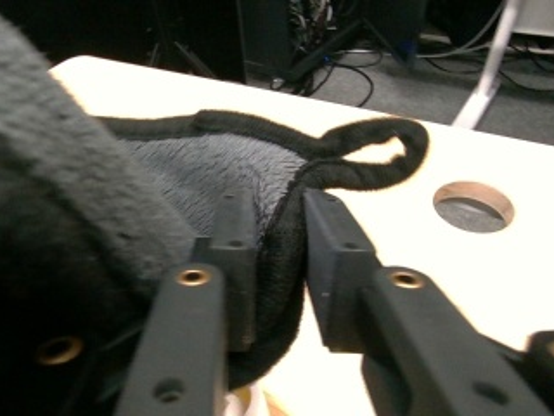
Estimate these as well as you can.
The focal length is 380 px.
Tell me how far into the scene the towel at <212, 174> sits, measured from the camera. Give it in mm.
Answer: 122 mm
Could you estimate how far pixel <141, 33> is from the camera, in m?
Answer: 1.291 m
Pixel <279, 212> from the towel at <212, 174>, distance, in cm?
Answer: 3.2 cm
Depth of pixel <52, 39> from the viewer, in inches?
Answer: 42.2 in
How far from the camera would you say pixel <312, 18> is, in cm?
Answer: 157.8 cm
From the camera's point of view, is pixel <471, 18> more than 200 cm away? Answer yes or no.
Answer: no
